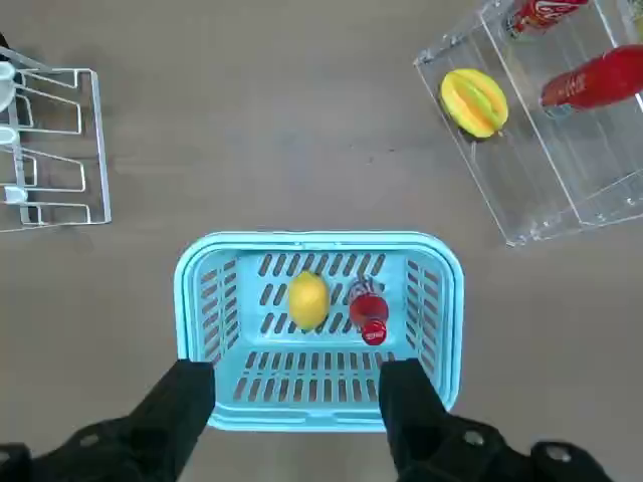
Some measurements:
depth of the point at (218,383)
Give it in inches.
Roughly 19.4 inches
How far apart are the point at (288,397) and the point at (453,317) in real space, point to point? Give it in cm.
Roughly 22.7 centimeters
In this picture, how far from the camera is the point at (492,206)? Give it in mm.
Roughly 589 millimeters
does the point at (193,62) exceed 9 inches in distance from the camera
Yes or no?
Yes
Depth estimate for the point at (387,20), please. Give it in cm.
Roughly 55.5 centimeters
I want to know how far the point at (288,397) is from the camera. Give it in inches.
Roughly 19.3 inches
